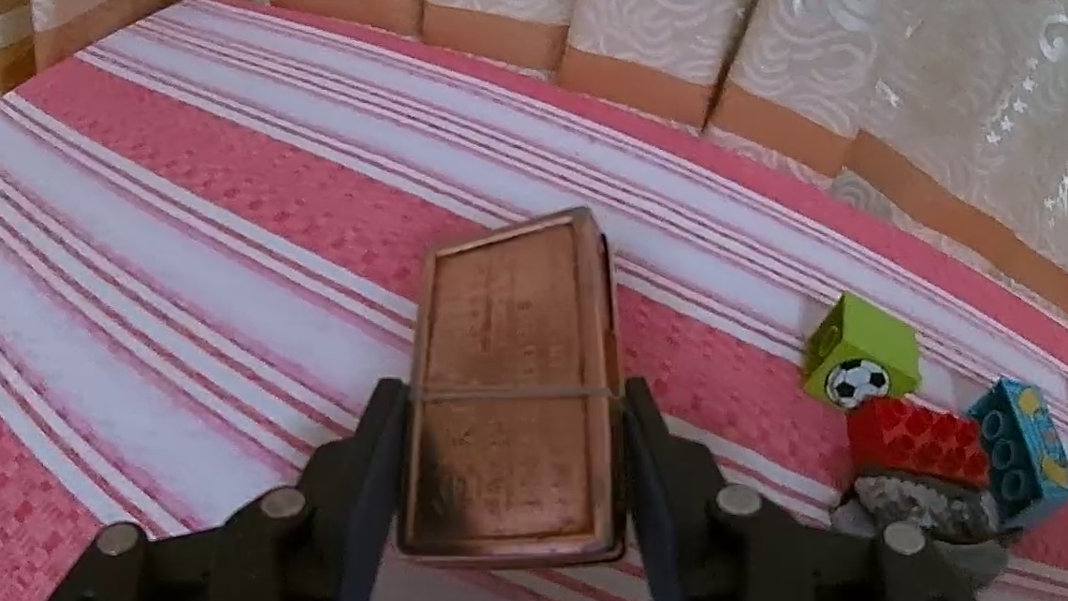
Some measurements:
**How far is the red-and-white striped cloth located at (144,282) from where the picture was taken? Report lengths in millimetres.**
173

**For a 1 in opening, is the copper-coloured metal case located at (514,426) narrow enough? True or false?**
false

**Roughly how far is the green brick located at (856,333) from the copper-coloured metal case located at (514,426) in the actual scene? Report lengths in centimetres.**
15.1

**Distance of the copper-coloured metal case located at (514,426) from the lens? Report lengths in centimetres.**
10.3

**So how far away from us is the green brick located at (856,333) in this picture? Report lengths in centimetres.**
18.3

